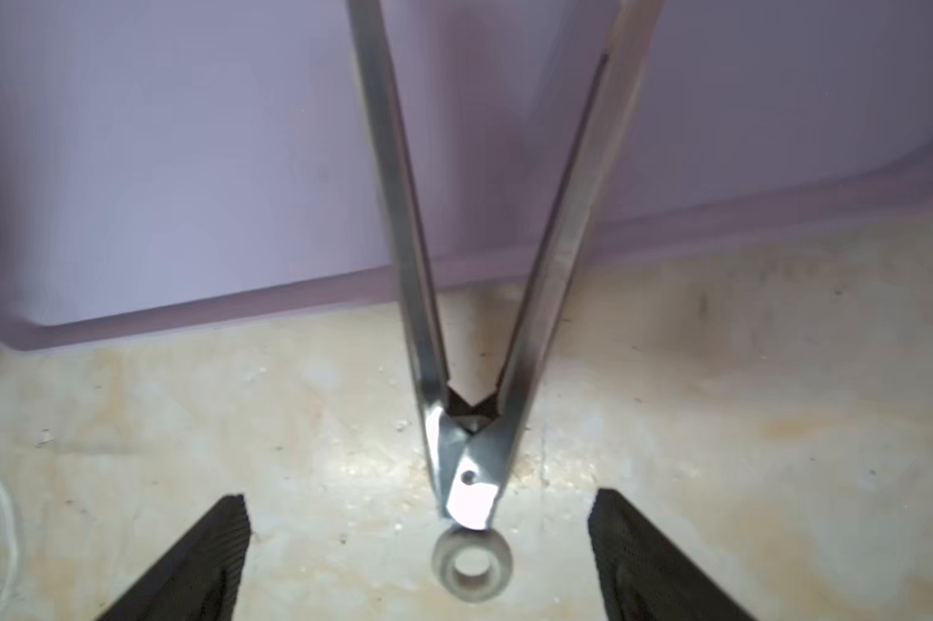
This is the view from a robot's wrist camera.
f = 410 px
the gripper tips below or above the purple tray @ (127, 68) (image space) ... below
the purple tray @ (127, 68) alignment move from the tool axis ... 113 mm left and 87 mm up
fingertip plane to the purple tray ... 123 mm
